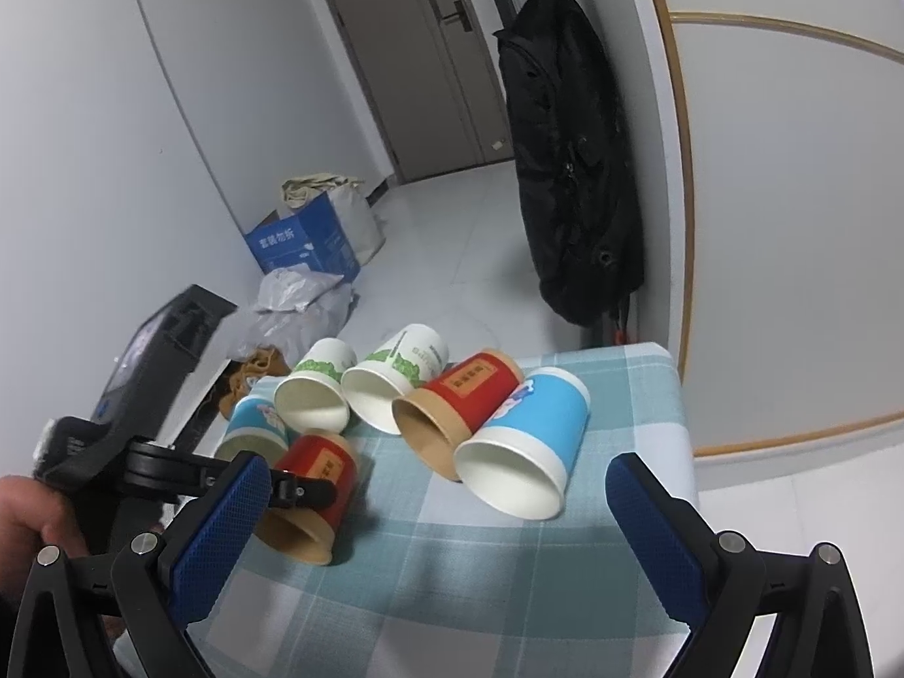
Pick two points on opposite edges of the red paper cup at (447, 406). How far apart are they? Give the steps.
Real size ≈ 9.4 cm
Edge pixels: (417, 453), (484, 350)
Apparent size = √((484 - 417)² + (453 - 350)²) = 123 px
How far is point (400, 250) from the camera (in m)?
1.719
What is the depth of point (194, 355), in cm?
17.4
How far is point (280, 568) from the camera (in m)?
0.255
